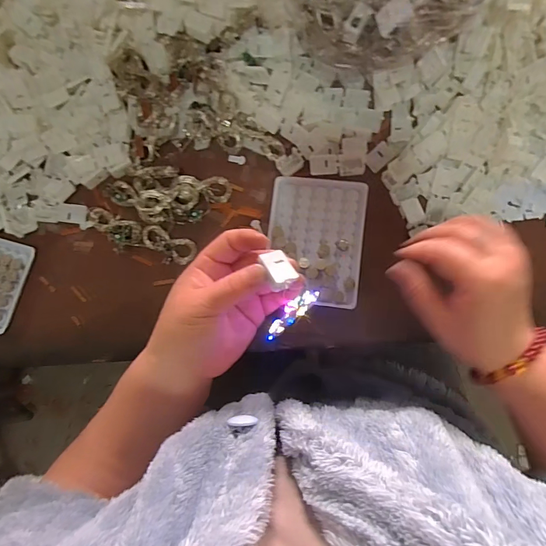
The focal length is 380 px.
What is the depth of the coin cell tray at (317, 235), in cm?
37.6
